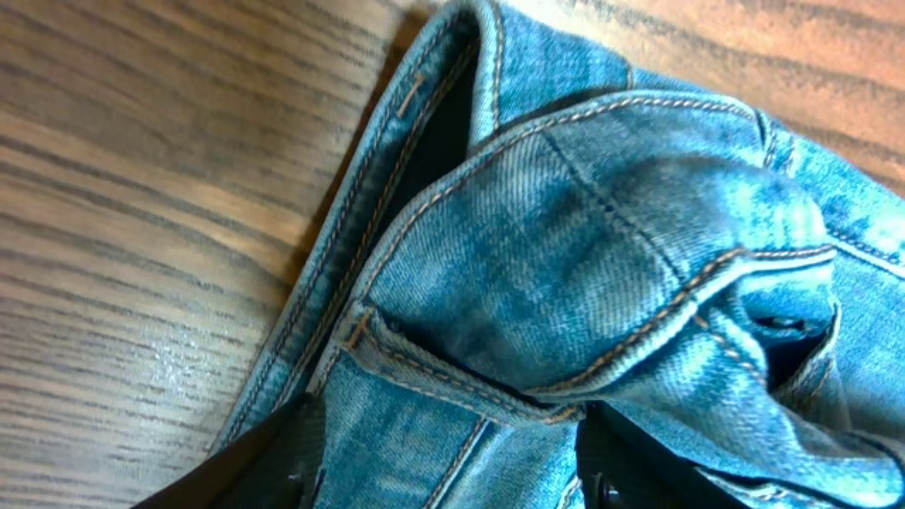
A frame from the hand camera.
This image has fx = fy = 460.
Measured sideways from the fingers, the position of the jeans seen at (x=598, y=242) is 2.5 centimetres to the right.
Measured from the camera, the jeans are 7.5 centimetres away.
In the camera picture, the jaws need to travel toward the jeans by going up.
